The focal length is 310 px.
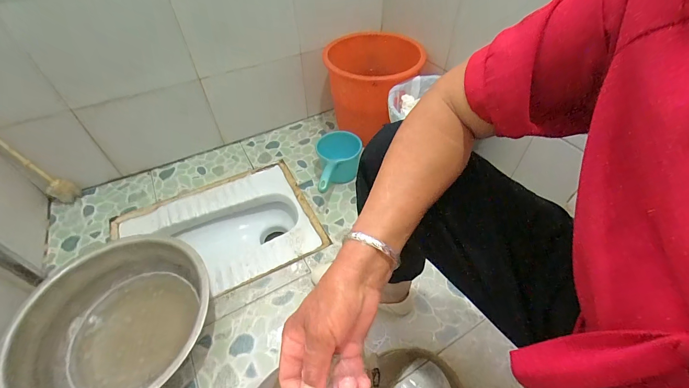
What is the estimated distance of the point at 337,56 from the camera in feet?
3.42

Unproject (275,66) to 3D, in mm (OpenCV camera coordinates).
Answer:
(-263, -487, 1176)

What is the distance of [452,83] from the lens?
11.59 inches

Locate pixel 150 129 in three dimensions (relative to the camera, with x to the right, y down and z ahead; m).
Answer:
(-0.605, -0.202, 0.960)

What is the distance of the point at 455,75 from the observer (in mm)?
294

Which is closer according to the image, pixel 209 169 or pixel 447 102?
pixel 447 102

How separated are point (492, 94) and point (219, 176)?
0.92 metres

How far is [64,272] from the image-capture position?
649mm

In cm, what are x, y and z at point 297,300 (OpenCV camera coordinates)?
(-10.9, 24.7, 71.4)

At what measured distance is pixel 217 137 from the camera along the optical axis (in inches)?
42.65

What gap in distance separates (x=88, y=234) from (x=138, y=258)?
270 millimetres

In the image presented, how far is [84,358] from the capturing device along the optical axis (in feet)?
2.05

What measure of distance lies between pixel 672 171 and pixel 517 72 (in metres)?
0.12

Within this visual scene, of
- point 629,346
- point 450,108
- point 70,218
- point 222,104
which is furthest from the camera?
point 222,104

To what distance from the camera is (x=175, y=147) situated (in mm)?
1037

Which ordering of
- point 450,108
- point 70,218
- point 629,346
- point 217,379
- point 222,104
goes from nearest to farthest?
1. point 629,346
2. point 450,108
3. point 217,379
4. point 70,218
5. point 222,104

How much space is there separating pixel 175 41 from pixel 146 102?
19.7 cm

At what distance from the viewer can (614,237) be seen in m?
0.19

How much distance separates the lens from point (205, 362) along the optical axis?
2.066 feet

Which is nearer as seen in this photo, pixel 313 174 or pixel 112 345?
pixel 112 345

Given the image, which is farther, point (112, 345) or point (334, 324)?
point (112, 345)

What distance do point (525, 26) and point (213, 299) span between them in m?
0.76

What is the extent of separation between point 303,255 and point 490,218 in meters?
0.52
